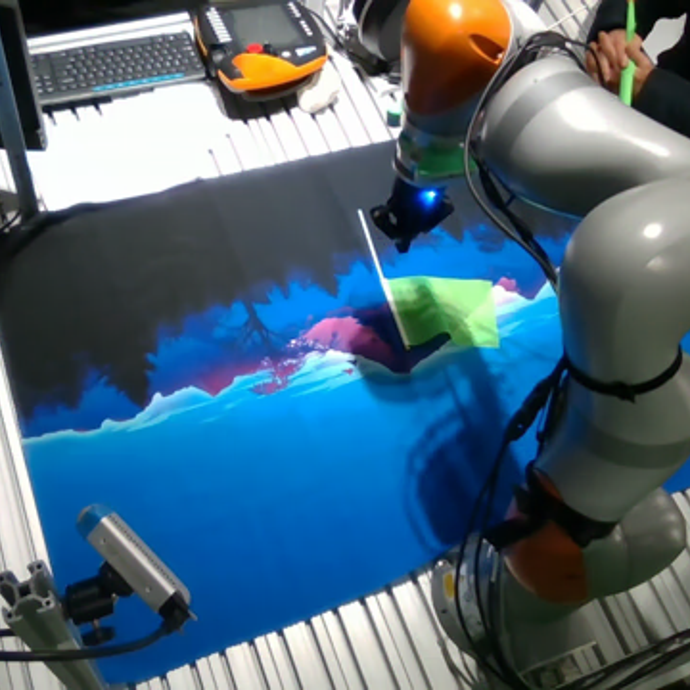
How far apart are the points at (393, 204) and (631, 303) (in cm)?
54.7
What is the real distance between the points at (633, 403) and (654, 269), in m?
0.157
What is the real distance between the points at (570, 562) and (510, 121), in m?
0.474
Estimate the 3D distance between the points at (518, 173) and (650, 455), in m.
0.313
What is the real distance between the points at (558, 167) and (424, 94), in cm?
24.8
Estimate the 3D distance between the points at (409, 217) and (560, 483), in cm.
48.4
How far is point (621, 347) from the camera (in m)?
0.778
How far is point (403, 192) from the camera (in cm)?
122.0
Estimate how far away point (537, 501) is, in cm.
95.3
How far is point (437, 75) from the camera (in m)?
1.011
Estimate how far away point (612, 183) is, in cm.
85.4
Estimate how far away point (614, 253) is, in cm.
74.5
